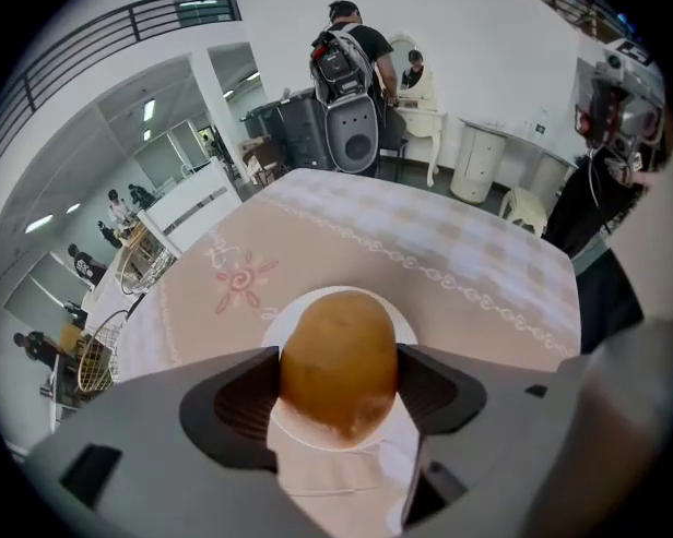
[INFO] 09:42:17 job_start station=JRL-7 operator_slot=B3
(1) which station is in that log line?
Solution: The station is JRL-7.
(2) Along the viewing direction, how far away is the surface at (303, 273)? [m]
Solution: 0.21 metres
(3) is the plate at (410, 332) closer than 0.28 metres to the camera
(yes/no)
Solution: yes
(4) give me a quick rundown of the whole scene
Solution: The gripper is over a table with a patterned cloth, with its jaws either side of a rounded brownish-orange item above a white plate. Behind it, someone wearing a backpack-like rig stands near a white dressing table with a mirror. More people and tables are off to the left in a big white-walled room with an upper railing.
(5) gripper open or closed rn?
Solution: Partly open, around a rounded brownish-orange item
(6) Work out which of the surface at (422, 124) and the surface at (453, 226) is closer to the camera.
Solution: the surface at (453, 226)
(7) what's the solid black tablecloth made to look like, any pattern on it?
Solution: The tablecloth isn't black, it's beige/peach with checked areas, a chain-like border and a red sun-like motif.
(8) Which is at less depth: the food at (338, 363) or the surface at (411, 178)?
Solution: the food at (338, 363)
